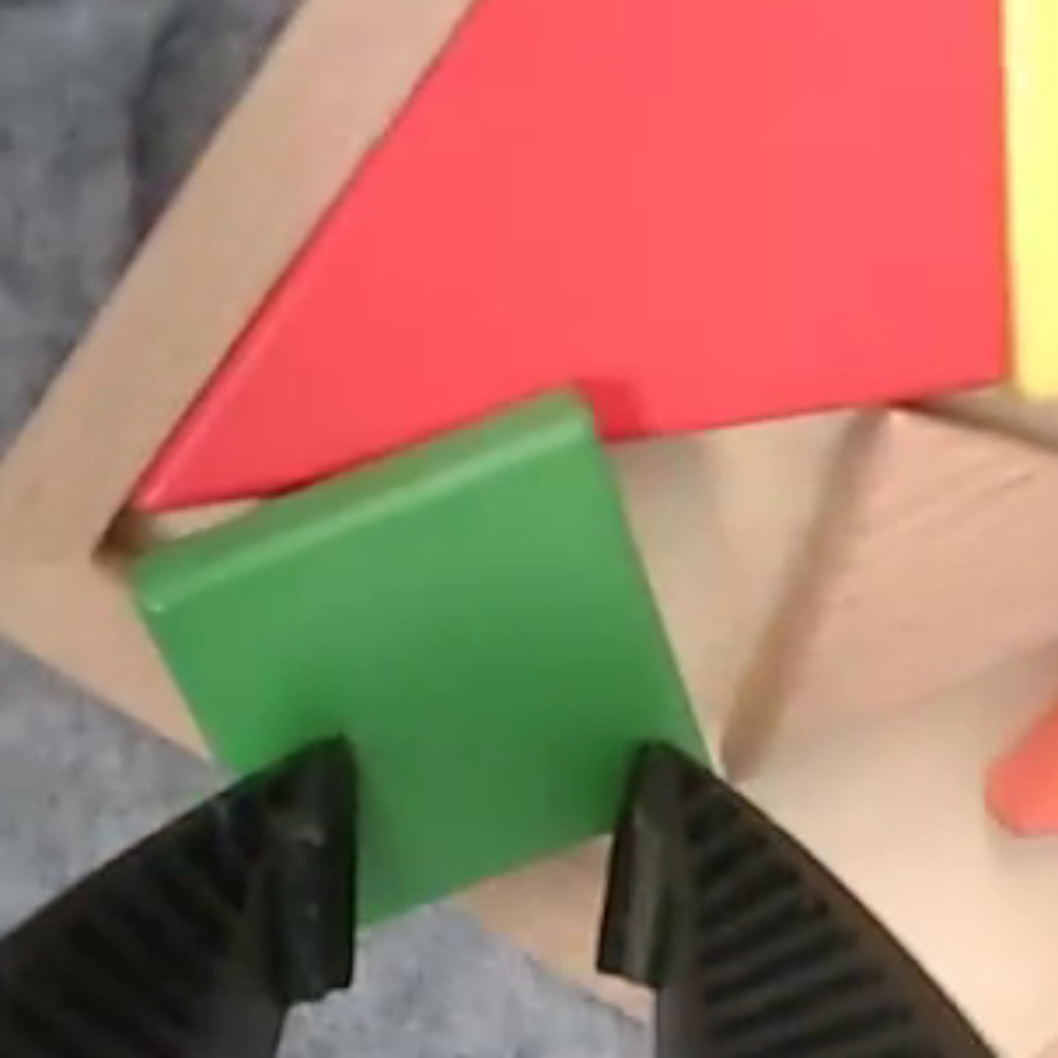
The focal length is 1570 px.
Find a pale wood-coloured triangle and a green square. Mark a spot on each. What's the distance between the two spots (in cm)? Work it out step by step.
Pale wood-coloured triangle: at (972, 542), depth ≈ 13.2 cm
Green square: at (445, 609), depth ≈ 12.0 cm
Gap in the image plane ≈ 4.4 cm
Depth gap = 13.2 - 12.0 = 1.2 cm
Distance = √(gap in the image plane² + depth gap²) = √(4.4² + 1.2²) = 4.6 cm
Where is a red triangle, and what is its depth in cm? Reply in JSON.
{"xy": [686, 183], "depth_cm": 11.8}
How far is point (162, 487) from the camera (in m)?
0.127
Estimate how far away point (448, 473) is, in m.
0.118
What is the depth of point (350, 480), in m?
0.123
